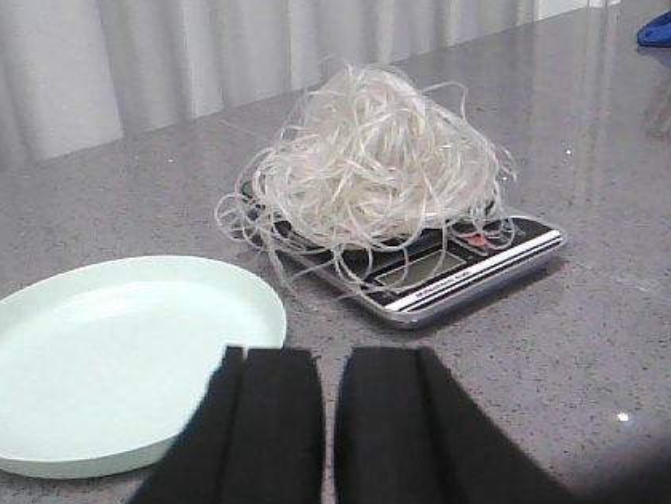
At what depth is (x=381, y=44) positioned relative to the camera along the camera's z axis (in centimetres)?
98.0

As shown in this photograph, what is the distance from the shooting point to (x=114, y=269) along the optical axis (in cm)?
49.9

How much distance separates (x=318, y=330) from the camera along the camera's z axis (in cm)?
45.2

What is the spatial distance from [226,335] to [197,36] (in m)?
0.470

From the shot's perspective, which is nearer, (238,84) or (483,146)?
(483,146)

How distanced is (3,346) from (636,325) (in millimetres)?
356

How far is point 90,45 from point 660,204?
21.09 inches

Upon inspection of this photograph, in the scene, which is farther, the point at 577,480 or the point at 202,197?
the point at 202,197

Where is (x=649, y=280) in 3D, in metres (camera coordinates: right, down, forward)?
(0.190, 0.017, 0.478)

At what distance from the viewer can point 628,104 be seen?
0.754m

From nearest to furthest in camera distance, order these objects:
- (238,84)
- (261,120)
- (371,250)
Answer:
(371,250) < (261,120) < (238,84)

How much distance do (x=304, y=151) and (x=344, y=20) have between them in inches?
19.53

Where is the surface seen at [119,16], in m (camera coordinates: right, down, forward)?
(-0.221, -0.240, 0.794)

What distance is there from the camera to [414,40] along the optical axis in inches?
39.69

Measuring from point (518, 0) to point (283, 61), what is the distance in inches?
15.41

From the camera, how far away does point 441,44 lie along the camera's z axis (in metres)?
1.044

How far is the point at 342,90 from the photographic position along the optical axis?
49.9 cm

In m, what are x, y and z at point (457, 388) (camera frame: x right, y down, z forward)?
(0.015, 0.017, 0.098)

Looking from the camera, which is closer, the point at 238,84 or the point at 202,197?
the point at 202,197

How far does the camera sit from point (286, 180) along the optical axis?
49.1 cm

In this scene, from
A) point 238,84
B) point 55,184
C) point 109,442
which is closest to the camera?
point 109,442

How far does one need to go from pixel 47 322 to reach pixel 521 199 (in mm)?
343

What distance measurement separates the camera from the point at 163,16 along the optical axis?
2.681 ft
